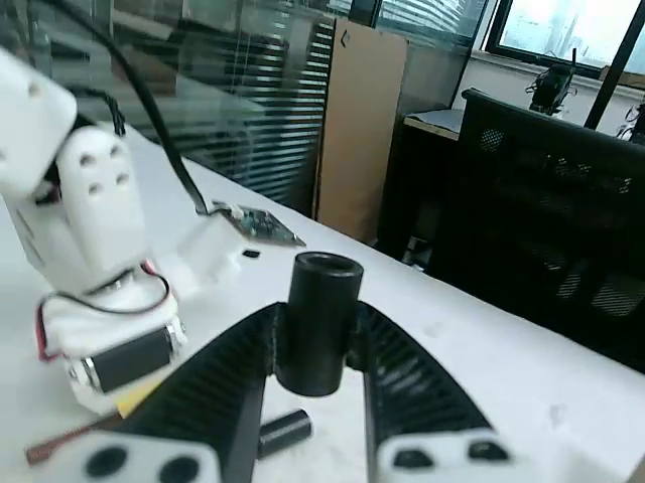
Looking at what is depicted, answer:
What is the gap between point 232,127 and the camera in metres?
1.147

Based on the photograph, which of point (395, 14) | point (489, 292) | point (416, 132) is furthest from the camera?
point (416, 132)

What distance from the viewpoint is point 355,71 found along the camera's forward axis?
114.3 cm

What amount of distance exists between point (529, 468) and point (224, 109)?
113.7 cm

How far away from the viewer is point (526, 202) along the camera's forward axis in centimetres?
54.1

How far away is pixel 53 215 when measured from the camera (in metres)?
0.180

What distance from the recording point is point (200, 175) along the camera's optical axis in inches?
24.48

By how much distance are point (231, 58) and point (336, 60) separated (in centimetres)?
24.7

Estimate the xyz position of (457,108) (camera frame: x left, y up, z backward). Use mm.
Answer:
(-527, 563, -1912)

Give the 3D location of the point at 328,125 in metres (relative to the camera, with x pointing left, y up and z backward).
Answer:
(0.008, 0.290, -1.127)

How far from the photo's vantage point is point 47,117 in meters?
0.155

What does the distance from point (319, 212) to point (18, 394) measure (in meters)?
1.017

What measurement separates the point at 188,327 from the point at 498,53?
71.32 inches

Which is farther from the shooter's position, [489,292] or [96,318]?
[489,292]

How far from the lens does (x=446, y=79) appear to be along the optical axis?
1.741m

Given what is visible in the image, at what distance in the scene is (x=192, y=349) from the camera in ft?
1.026

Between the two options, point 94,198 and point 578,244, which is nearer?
point 94,198

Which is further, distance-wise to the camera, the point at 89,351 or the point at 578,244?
the point at 578,244

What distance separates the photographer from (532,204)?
537mm

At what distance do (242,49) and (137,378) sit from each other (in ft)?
3.374

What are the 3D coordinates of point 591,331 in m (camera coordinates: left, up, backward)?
(-0.320, -0.111, -0.563)

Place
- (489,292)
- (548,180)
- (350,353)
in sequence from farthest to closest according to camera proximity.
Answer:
(489,292) > (548,180) > (350,353)

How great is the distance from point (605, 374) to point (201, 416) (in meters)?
0.412
